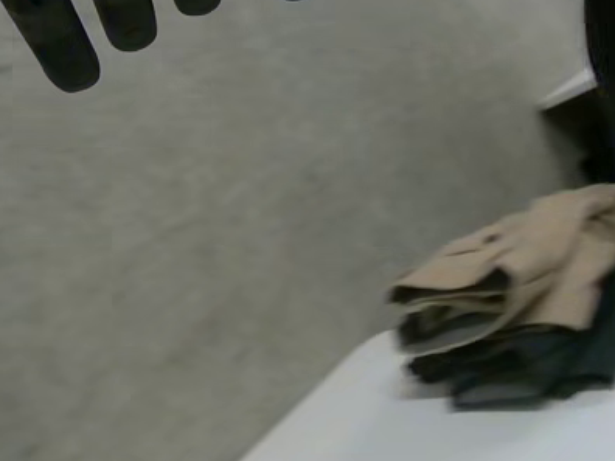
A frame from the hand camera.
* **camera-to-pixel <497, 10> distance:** 65 inches.
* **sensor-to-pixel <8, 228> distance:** 27 inches.
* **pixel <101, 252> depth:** 29 inches.
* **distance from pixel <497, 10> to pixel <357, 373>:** 48 inches.
